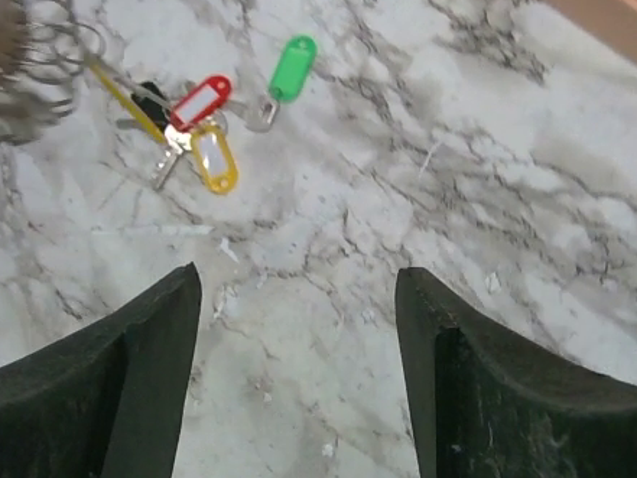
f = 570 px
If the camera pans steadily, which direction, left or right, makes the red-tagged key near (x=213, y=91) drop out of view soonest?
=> Right
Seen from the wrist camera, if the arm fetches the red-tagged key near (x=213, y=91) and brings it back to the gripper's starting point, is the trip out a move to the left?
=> Yes
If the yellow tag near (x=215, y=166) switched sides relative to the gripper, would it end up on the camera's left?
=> No
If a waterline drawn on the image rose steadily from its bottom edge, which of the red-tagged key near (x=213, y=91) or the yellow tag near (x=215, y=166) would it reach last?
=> The red-tagged key
